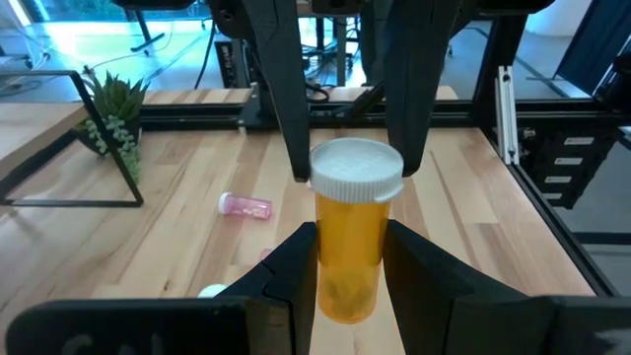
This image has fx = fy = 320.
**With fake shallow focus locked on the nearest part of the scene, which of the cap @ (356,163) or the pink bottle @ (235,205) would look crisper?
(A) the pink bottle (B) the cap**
(B) the cap

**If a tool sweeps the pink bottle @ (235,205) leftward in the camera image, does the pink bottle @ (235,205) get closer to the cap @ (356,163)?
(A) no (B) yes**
(A) no

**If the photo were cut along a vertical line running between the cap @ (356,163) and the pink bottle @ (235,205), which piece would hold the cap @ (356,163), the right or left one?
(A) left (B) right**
(B) right

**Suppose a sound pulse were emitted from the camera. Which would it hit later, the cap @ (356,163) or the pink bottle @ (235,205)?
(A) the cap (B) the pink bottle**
(B) the pink bottle

